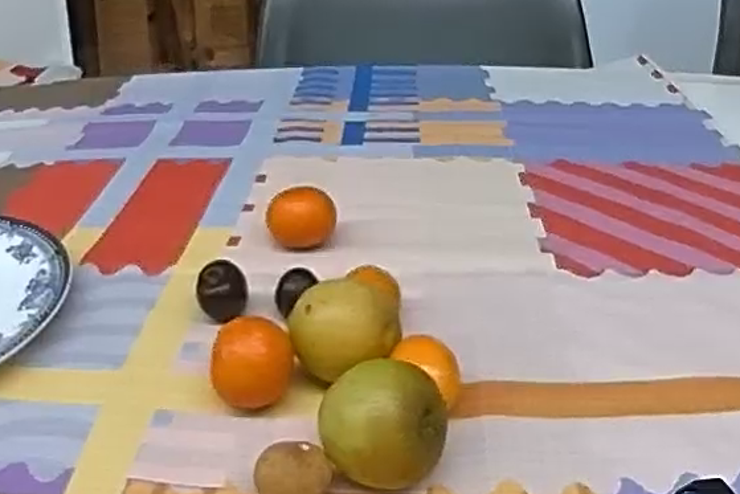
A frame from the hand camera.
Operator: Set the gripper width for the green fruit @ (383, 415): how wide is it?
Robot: It's about 46 mm across.
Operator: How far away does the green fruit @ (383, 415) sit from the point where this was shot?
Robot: 284 mm.
